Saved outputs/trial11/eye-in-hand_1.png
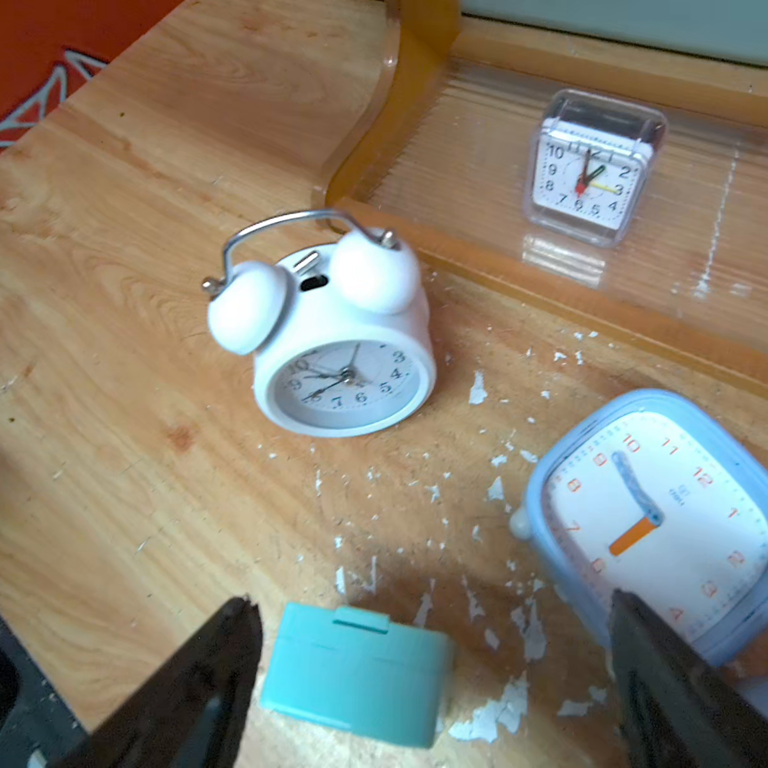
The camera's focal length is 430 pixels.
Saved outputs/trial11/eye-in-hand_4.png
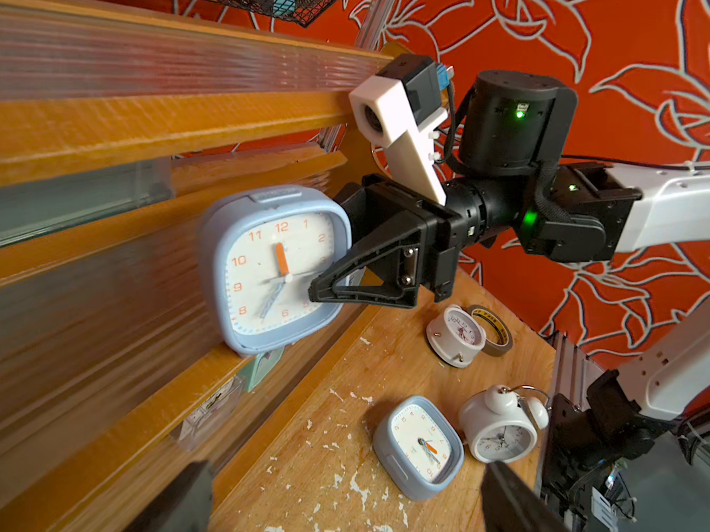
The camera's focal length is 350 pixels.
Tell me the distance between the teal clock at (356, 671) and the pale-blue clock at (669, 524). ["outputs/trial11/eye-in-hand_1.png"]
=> Around 13 cm, point to point.
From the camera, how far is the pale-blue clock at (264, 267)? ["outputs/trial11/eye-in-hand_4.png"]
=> Roughly 22 cm from the viewpoint.
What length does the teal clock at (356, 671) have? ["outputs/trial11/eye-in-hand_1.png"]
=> My estimate is 6 cm.
